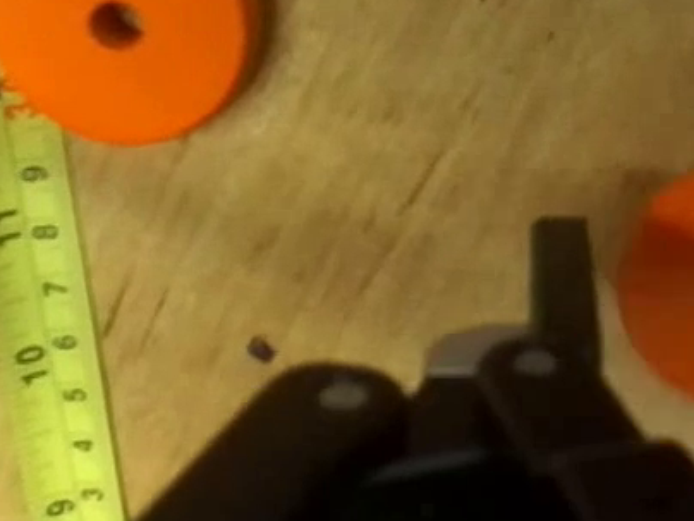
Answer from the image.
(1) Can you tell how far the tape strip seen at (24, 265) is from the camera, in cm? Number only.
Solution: 20.8
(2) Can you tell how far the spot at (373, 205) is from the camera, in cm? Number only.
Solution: 19.6
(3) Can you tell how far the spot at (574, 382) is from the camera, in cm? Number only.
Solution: 12.3
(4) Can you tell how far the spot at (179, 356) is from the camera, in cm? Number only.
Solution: 21.4
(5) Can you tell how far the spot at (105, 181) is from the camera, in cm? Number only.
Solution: 20.0
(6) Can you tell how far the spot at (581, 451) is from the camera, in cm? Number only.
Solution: 10.4
